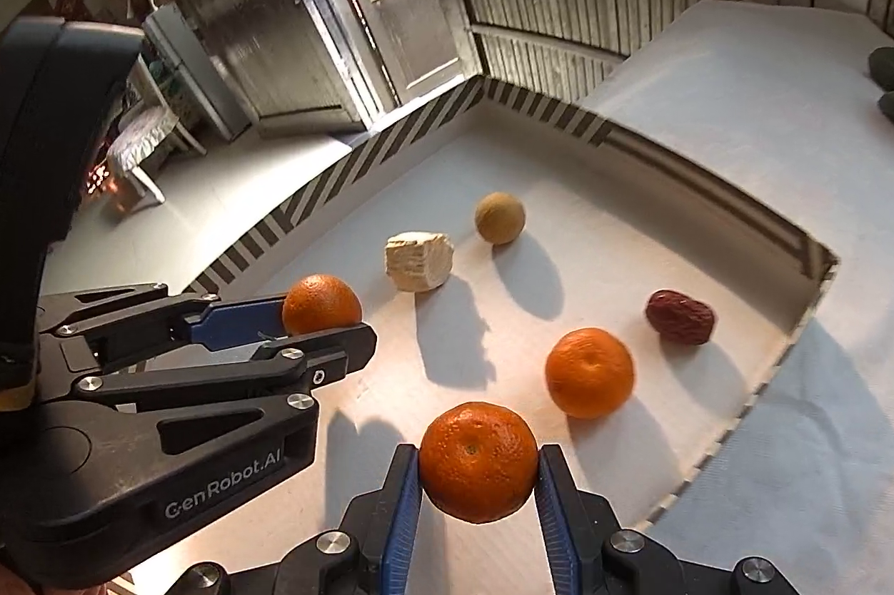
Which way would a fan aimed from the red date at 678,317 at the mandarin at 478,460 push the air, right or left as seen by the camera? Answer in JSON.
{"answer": "left"}
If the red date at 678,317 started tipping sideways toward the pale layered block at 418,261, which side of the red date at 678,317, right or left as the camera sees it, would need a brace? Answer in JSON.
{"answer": "left"}
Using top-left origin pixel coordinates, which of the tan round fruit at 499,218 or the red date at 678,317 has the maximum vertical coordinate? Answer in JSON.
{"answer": "the red date"}
